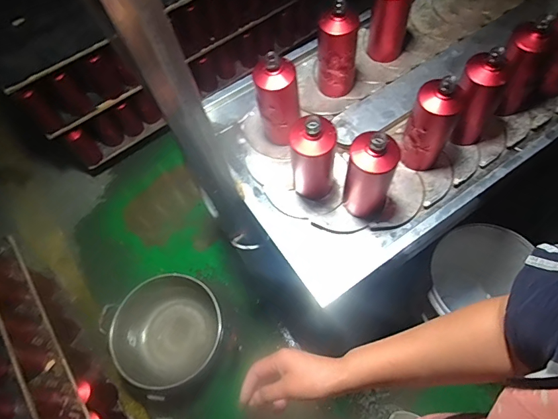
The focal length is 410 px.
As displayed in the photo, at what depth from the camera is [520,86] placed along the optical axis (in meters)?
0.816

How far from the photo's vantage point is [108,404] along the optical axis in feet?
3.866

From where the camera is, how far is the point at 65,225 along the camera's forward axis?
1.606 metres

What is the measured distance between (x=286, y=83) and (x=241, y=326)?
3.242ft

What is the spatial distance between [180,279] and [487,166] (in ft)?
3.040

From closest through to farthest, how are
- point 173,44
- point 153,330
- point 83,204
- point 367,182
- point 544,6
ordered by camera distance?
point 173,44 < point 367,182 < point 544,6 < point 153,330 < point 83,204

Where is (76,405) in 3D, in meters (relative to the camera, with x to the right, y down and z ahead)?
(-0.498, 0.482, 1.024)

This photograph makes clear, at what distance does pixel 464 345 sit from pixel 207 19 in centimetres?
144.2

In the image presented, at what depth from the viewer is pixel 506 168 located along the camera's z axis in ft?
2.609

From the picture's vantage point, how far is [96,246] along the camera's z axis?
5.127 ft

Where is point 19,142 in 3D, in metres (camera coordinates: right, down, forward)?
(-0.984, -0.255, 1.583)

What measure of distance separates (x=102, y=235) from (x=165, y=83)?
1.215m

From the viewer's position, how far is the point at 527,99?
0.857m

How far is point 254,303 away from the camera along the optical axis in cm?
148.0

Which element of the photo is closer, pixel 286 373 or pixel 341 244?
pixel 286 373

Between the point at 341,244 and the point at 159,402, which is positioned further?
the point at 159,402

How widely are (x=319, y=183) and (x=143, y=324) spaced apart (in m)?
0.789

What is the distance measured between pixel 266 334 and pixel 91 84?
3.489 feet

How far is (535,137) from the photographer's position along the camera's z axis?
838 millimetres

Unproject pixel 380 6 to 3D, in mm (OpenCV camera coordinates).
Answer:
(215, -427, 857)

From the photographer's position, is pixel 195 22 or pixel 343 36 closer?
pixel 343 36

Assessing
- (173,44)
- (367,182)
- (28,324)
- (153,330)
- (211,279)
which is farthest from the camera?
(211,279)

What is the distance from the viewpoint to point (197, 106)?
58.0 cm
